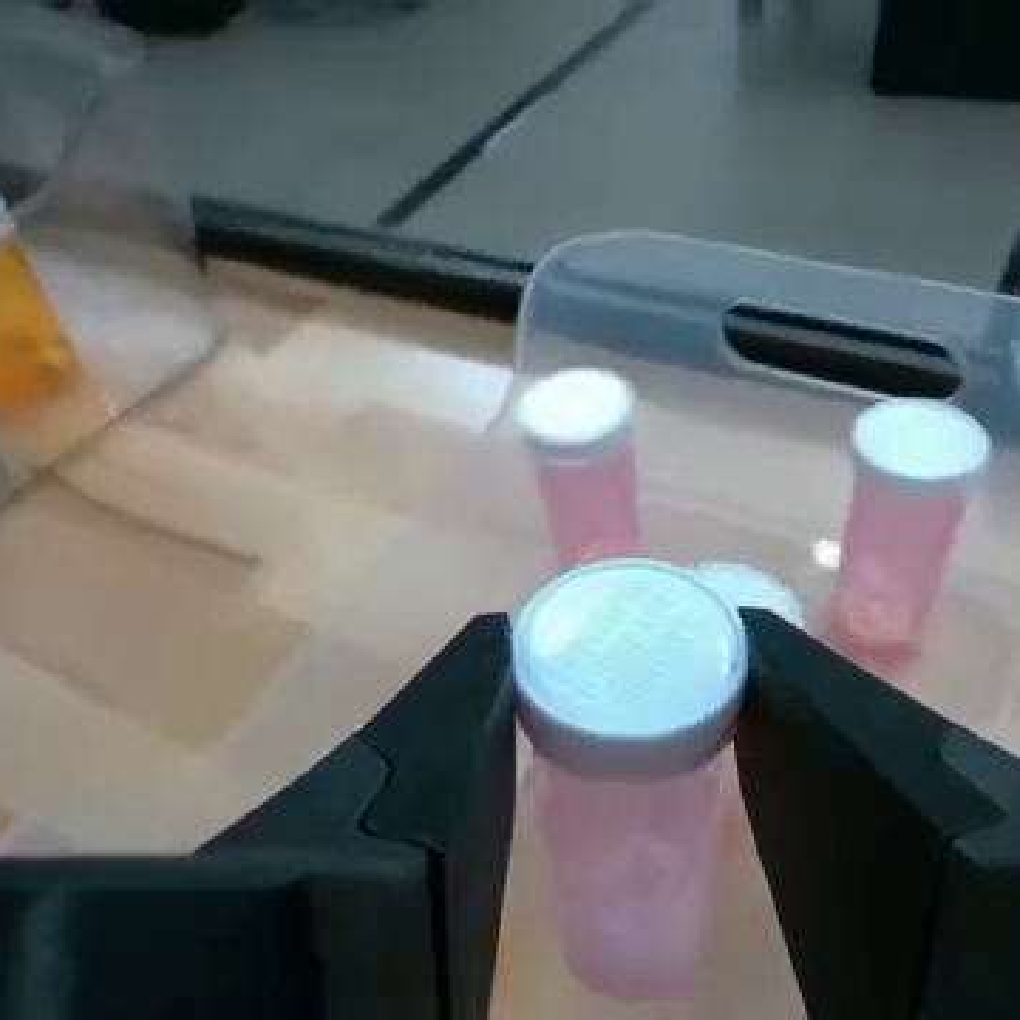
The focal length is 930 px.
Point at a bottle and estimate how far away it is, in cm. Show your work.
Position in the image: (573, 409)
Edge pixels: (536, 474), (634, 456)
Apparent size = √((634 − 536)² + (474 − 456)²) = 100 px
Actual size ≈ 2.2 cm
Depth = focal length × actual size ÷ apparent size = 930 × 2.2 ÷ 100 = 20.5 cm
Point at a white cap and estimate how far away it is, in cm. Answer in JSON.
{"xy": [630, 638], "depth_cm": 9.8}
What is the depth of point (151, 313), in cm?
34.5
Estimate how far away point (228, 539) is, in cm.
29.0
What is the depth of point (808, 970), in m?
0.083
